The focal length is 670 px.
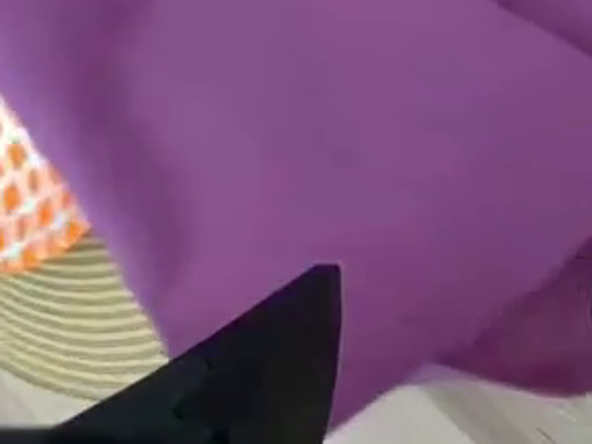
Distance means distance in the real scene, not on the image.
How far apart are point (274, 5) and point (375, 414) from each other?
5.01 inches

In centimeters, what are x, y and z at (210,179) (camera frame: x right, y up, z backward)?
(-2.5, 1.3, -20.7)

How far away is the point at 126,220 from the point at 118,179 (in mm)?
13

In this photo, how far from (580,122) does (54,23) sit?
0.529ft

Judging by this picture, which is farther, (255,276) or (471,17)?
(255,276)

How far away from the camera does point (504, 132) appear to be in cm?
15.9

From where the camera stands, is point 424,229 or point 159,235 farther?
point 159,235

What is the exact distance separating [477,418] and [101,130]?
0.473ft

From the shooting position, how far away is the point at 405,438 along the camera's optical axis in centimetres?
20.8

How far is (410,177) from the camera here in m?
0.175

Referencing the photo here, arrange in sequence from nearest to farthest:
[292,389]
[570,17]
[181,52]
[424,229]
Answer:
[292,389], [570,17], [424,229], [181,52]

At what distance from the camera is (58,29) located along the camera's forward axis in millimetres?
216

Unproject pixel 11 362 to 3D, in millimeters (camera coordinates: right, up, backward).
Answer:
(-116, -57, -301)

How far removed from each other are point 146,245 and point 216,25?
7.3 cm

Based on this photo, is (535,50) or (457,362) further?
(457,362)

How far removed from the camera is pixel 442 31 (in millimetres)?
160

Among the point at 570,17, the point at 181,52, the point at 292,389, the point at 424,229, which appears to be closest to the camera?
the point at 292,389

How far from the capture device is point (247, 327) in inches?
3.19

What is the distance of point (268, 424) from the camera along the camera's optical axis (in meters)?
0.070

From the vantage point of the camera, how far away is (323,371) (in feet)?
0.304

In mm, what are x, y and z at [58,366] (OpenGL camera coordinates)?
(-92, -57, -286)

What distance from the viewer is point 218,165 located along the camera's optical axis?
0.205m

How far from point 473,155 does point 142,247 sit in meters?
0.111
